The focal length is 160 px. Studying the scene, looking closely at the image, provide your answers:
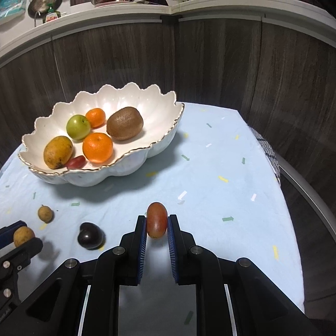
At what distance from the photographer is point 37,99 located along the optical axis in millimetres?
375

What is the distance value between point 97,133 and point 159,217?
162 mm

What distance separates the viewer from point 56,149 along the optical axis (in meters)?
0.199

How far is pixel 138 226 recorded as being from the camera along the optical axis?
3.94 inches

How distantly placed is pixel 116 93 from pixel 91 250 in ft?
1.058

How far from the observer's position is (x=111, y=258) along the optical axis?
0.066m

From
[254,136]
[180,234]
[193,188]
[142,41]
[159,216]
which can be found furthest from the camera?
[142,41]

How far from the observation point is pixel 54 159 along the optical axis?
0.637 ft

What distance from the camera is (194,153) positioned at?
248 millimetres

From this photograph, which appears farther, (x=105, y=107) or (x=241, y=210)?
(x=105, y=107)

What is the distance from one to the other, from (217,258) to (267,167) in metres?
0.204

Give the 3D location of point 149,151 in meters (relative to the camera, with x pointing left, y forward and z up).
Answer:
(0.021, 0.178, 0.018)

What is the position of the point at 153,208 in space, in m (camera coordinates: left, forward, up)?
(0.011, 0.120, -0.032)

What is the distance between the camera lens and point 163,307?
10.1 cm

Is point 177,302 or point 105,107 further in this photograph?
point 105,107

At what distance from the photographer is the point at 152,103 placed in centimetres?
30.1

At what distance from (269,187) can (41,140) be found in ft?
1.282

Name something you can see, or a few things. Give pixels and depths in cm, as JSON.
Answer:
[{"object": "dark wood-panelled wall", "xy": [231, 65], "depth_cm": 34.1}, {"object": "dark plum", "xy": [90, 235], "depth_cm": 13.2}, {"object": "red oblong fruit", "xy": [76, 161], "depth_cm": 20.9}, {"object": "pale blue tablecloth", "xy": [218, 160], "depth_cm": 23.5}, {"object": "kiwi", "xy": [125, 123], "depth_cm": 23.6}, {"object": "green apple", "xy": [78, 127], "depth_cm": 24.5}]
